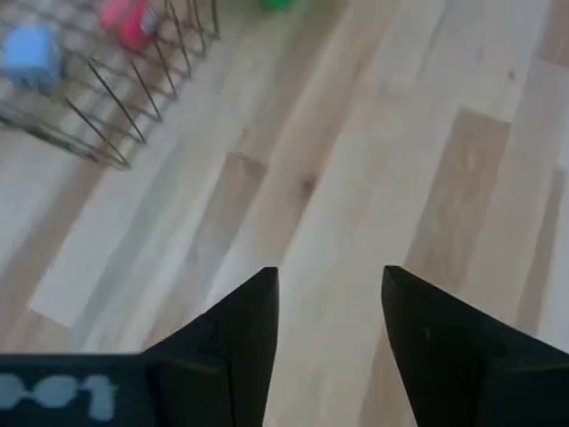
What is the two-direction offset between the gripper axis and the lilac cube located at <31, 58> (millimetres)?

Shift 247 mm left and 72 mm up.

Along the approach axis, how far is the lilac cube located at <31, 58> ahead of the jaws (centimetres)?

Roughly 26.4 cm.

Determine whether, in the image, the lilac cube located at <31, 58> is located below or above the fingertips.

The lilac cube located at <31, 58> appears above the fingertips in the image.

